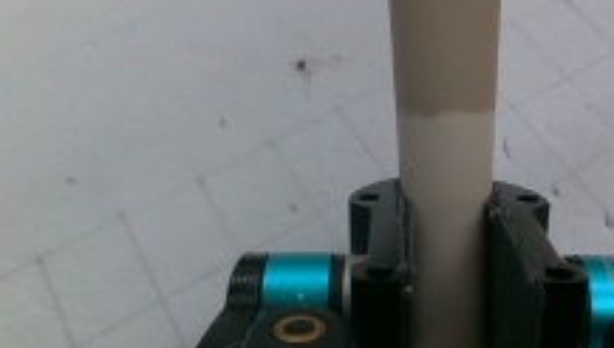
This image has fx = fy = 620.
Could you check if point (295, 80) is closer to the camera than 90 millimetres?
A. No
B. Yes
A. No
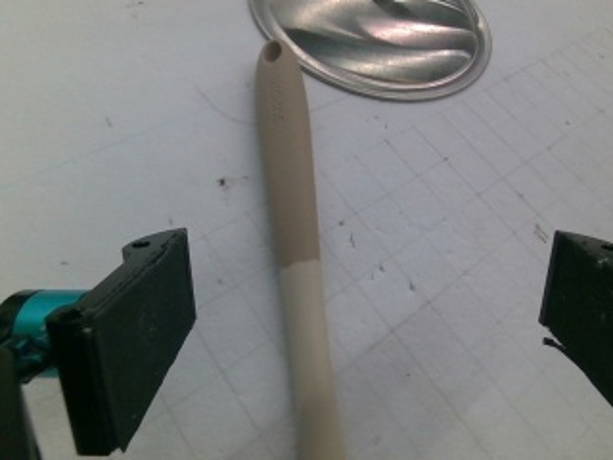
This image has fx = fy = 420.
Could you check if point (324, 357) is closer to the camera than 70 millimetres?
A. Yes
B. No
B. No
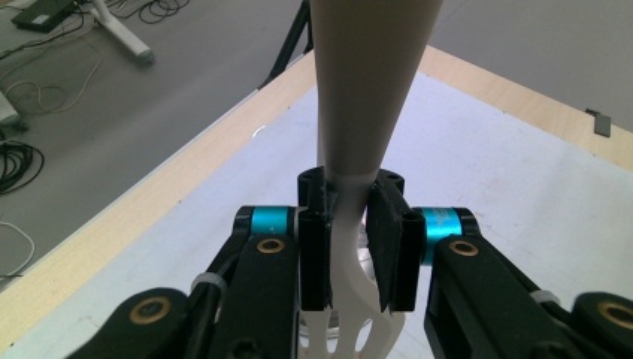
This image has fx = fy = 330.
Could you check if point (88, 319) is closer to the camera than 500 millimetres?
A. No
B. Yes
B. Yes
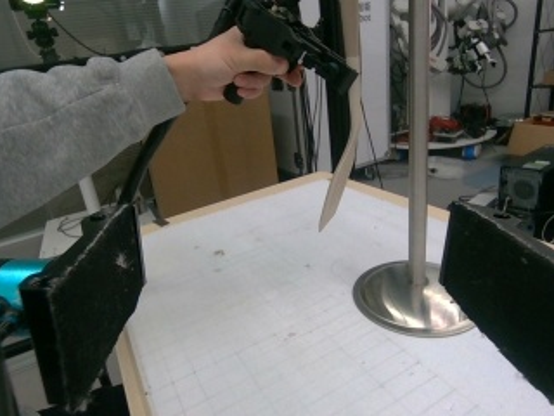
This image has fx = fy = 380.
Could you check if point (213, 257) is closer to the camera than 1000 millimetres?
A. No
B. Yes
B. Yes
